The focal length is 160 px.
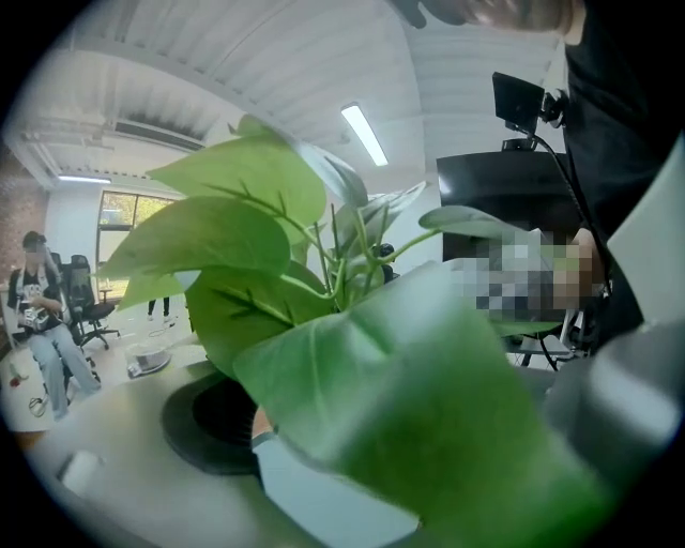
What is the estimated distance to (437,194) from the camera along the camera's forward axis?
249.9cm

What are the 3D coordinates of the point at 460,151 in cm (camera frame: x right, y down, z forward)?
(195.6, -200.6, 194.6)

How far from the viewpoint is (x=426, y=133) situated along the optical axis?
1.76m

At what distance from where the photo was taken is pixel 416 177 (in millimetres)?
2640

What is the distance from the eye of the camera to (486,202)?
2.323 feet

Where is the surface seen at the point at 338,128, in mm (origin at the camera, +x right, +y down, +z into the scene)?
(-57, -2061, 1873)

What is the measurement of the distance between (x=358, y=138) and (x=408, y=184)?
1264 millimetres

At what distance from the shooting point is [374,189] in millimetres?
3021

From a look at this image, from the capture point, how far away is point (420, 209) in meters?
2.66

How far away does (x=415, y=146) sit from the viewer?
6.799 ft

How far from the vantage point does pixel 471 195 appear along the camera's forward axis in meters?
0.75

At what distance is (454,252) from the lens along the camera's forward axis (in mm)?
851

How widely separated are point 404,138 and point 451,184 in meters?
1.90

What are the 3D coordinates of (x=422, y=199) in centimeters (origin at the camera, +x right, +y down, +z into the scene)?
(144.6, -132.3, 262.7)
